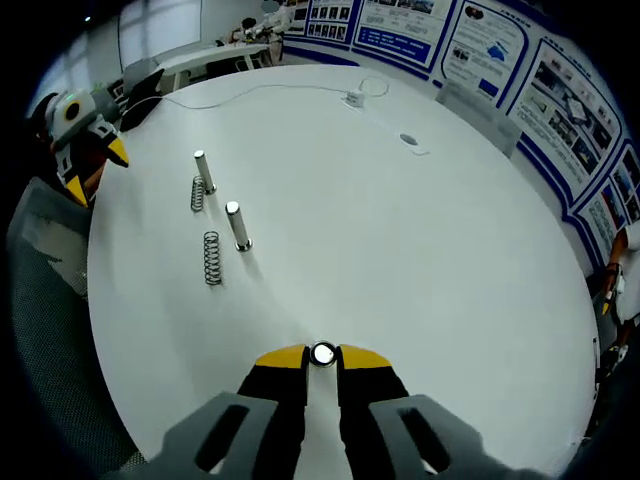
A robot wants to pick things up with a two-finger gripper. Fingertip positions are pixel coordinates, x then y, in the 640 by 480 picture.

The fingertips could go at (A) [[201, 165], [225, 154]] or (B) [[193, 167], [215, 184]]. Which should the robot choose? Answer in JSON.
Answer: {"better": "B", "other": "misses"}

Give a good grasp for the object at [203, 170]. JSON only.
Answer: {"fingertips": [[190, 176], [215, 164]]}

